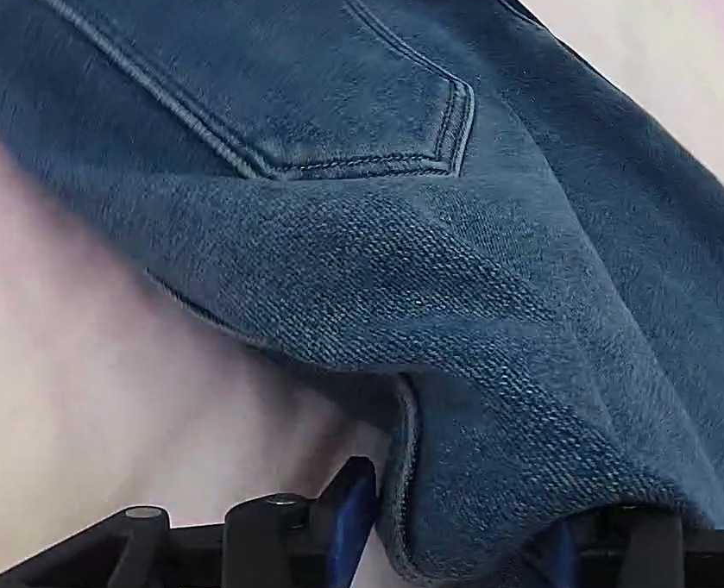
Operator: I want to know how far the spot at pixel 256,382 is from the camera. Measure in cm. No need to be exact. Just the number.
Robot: 18
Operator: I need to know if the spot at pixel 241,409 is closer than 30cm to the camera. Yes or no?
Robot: Yes.
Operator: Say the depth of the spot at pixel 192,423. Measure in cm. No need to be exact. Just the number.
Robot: 17
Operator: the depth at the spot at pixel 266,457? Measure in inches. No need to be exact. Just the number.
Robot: 7
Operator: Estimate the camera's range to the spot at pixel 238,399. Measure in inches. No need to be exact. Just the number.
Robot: 7
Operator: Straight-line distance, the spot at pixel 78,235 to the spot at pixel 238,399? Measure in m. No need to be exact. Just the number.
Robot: 0.07
